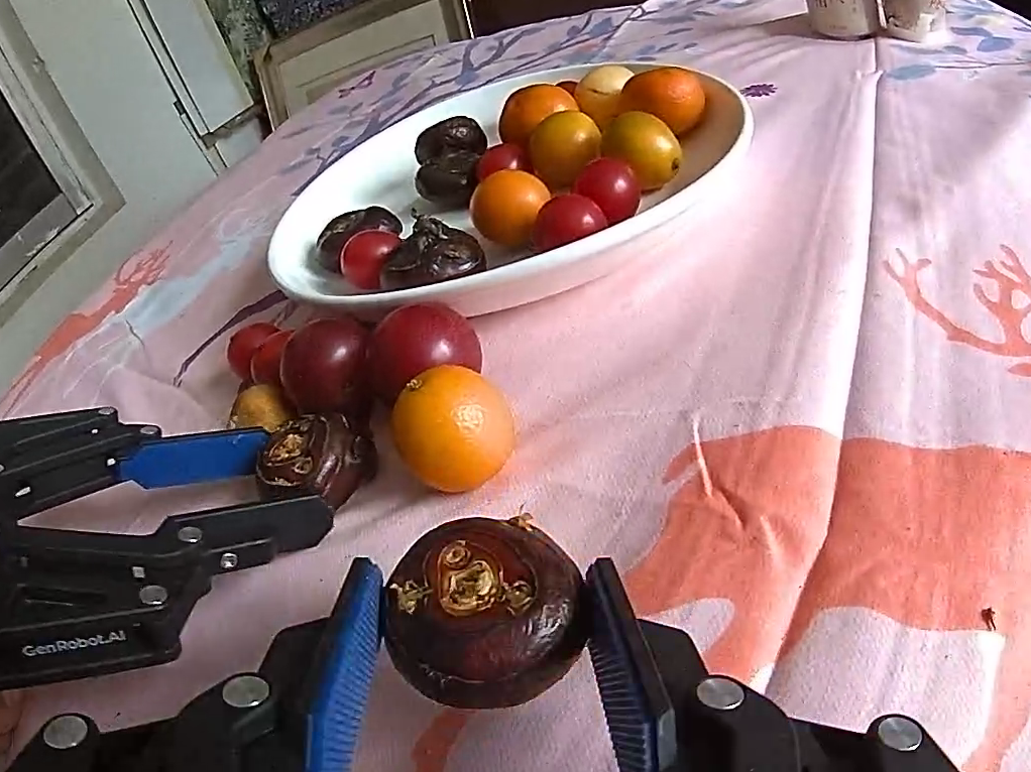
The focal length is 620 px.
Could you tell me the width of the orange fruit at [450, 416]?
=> 3.5 cm.
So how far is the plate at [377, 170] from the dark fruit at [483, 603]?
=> 33.6 cm.
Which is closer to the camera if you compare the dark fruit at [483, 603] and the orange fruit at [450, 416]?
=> The dark fruit.
